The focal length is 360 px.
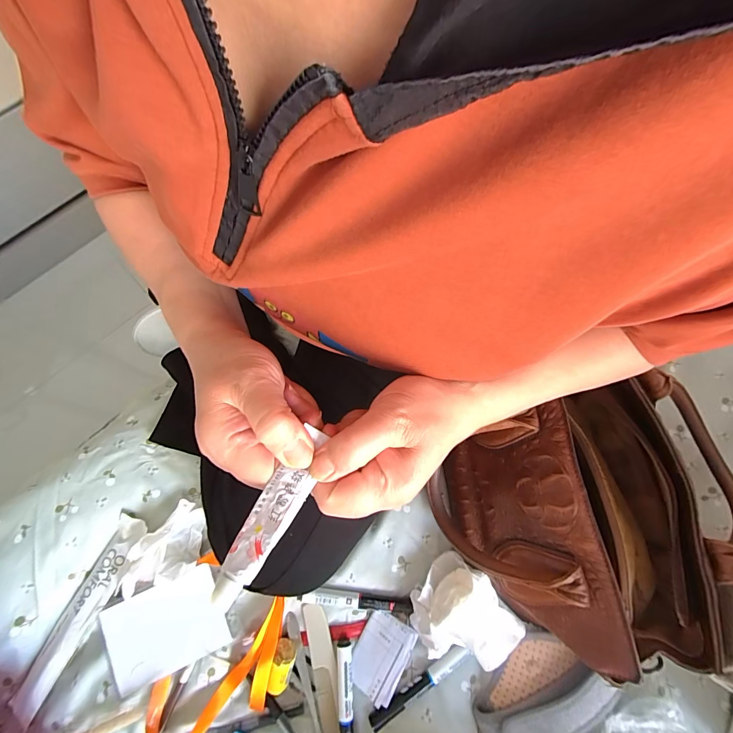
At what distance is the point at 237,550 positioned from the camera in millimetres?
174

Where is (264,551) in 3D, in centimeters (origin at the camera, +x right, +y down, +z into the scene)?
(-5.0, 9.1, 17.5)

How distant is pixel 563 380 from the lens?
0.831ft

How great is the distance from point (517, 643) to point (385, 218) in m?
0.456

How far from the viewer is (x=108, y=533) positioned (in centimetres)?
42.2

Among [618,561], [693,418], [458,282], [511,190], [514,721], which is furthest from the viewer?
[693,418]

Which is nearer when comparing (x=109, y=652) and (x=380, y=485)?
(x=380, y=485)

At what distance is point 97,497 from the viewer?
423mm

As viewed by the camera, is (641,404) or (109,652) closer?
(641,404)

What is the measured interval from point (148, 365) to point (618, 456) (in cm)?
131.9

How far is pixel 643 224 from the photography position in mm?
126

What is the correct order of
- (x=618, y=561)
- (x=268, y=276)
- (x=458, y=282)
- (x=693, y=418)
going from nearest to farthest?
(x=458, y=282), (x=268, y=276), (x=618, y=561), (x=693, y=418)

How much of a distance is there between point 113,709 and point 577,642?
1.578 ft

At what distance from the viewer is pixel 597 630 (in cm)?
32.1

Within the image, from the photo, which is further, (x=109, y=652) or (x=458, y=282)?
(x=109, y=652)

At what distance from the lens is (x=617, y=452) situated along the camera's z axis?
1.314 ft

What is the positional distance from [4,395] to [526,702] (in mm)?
1654

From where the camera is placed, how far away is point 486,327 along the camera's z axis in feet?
0.608

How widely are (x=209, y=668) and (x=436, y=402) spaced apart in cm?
42.3

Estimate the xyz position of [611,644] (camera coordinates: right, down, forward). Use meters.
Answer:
(0.214, 0.242, 0.312)

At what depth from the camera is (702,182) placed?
0.111 meters

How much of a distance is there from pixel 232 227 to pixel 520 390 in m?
0.206

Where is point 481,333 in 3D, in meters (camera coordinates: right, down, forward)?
(0.061, -0.018, 0.190)
